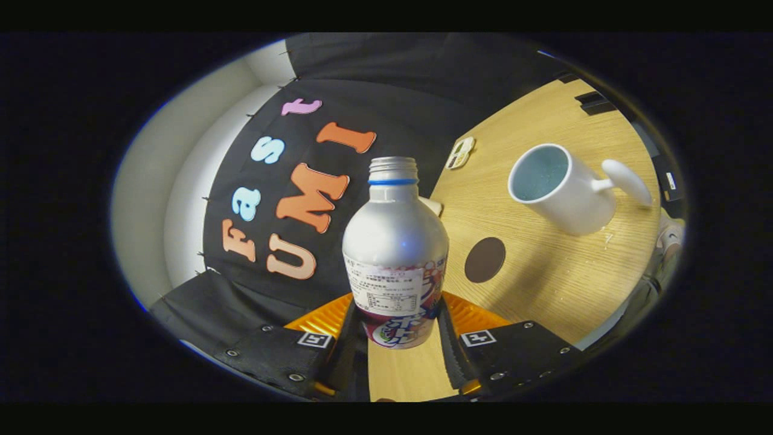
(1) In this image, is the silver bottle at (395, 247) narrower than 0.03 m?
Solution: No
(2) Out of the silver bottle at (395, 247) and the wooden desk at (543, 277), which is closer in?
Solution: The silver bottle is the nearer one.
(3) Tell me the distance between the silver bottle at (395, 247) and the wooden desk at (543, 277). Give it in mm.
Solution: Just about 158 mm.
